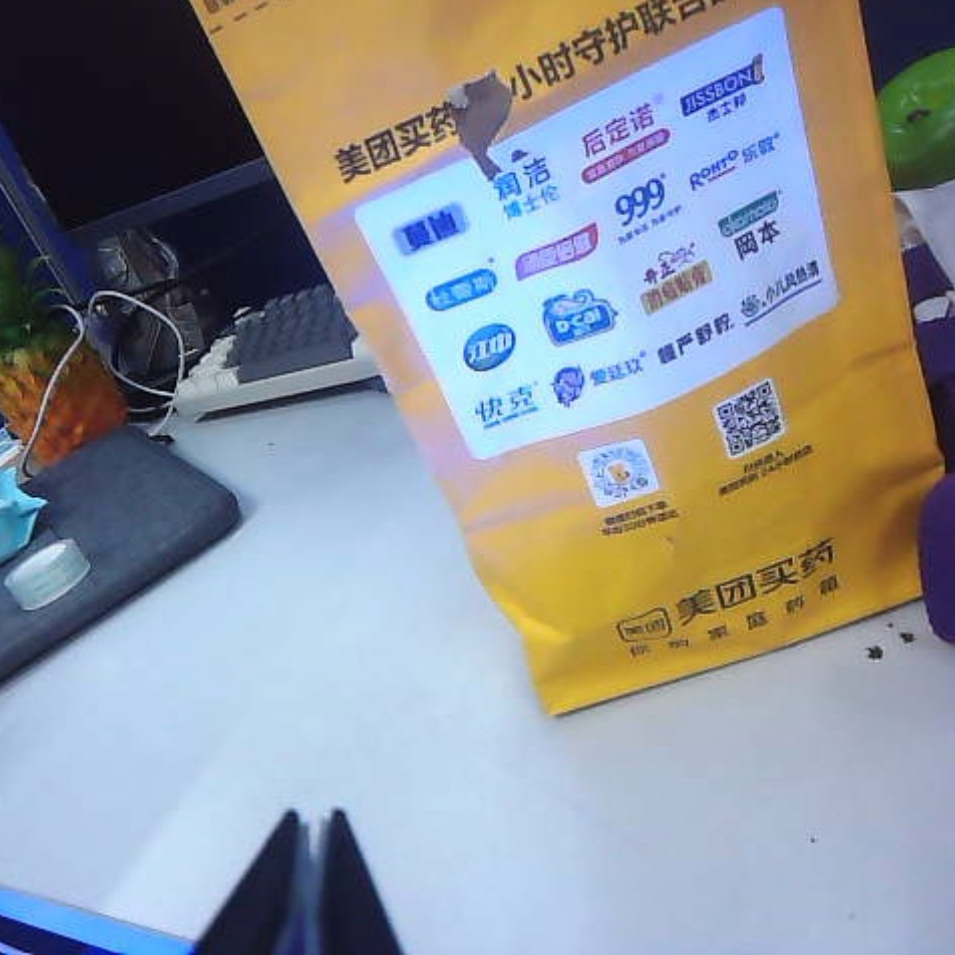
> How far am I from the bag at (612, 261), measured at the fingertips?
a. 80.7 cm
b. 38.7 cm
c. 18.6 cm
c
